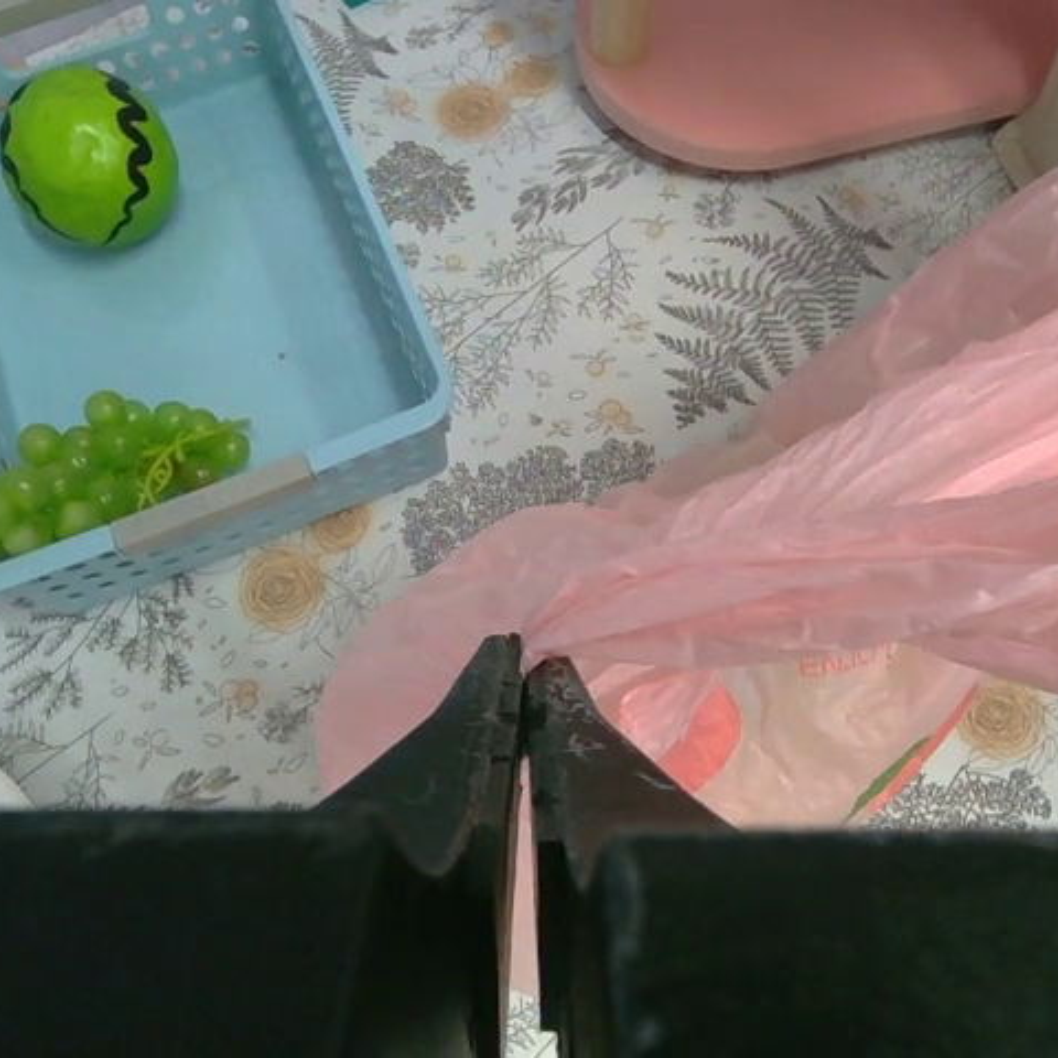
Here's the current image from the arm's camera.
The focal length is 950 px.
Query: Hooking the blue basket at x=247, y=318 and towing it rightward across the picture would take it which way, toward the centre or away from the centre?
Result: Toward the centre
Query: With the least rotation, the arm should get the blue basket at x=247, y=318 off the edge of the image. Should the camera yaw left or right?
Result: Right
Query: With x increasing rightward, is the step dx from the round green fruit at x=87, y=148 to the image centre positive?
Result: Yes
